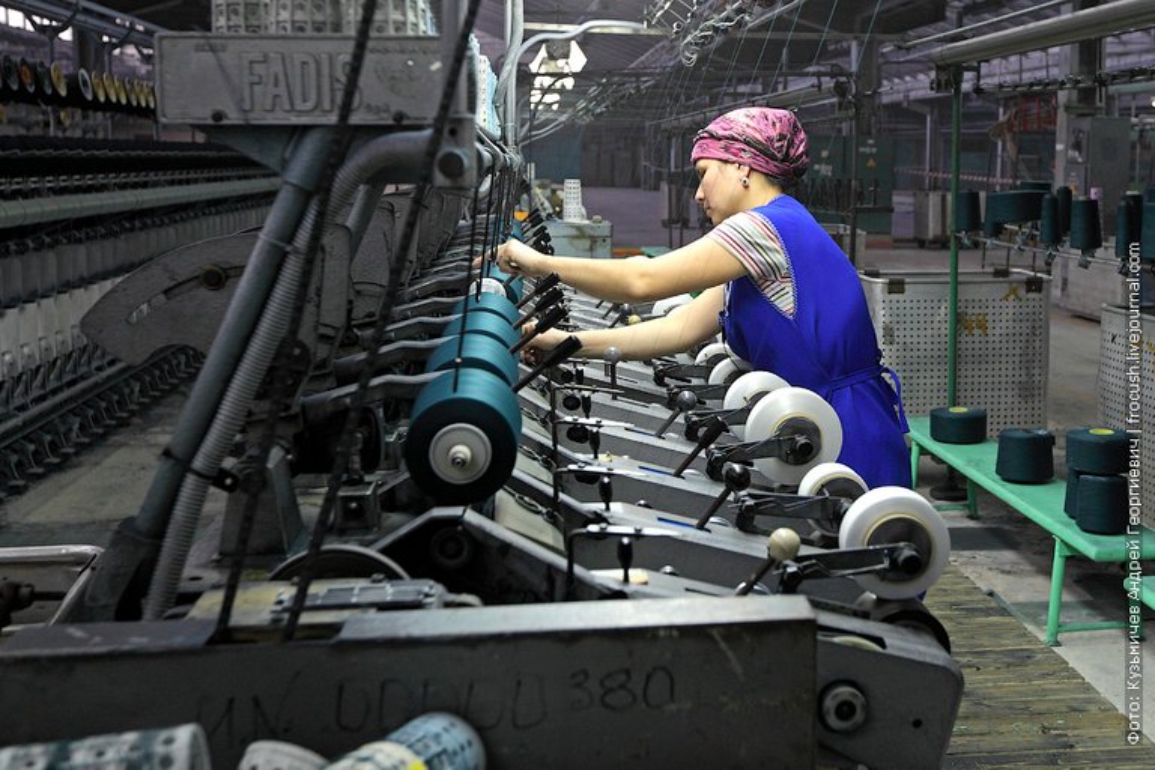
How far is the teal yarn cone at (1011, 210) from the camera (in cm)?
717.2
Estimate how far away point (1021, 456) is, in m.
4.559
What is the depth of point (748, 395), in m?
2.719
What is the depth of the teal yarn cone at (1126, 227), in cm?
584.4
